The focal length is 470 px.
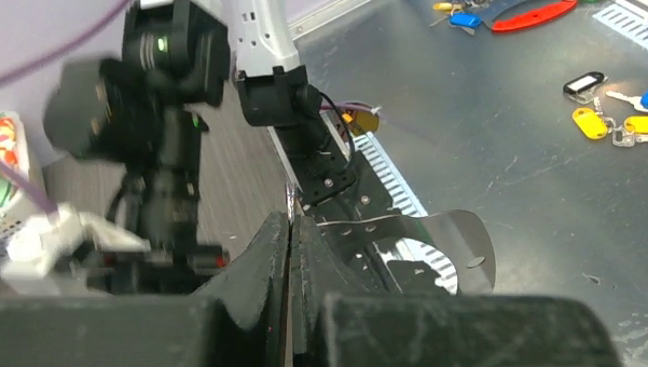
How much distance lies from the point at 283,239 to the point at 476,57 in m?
0.619

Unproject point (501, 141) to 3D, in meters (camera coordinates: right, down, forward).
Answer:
(0.211, -0.050, 0.567)

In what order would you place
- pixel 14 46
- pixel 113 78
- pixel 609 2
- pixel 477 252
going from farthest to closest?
1. pixel 14 46
2. pixel 609 2
3. pixel 477 252
4. pixel 113 78

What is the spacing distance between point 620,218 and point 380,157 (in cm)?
26.6

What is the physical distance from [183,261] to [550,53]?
547 mm

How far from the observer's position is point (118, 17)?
2.416 feet

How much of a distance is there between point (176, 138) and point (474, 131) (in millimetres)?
388

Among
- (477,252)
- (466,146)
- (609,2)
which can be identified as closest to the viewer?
(477,252)

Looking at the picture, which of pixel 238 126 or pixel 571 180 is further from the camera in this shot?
pixel 238 126

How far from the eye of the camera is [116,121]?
0.937 ft

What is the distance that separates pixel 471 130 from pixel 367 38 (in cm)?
27.1

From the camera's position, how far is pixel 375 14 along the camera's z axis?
0.797m

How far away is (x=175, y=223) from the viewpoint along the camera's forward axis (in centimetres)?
33.0

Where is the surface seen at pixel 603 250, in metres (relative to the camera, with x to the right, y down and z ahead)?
(0.265, 0.064, 0.459)

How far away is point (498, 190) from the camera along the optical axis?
53.0 cm

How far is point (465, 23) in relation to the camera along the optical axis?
703 mm

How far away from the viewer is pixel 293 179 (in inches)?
24.70

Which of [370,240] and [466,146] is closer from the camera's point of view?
[370,240]

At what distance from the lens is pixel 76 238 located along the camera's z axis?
0.267m

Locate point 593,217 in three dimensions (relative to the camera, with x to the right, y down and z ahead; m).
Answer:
(0.269, 0.034, 0.481)

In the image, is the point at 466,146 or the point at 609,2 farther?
the point at 609,2

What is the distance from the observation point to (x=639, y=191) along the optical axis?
1.586 ft

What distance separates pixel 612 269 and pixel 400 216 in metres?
0.209
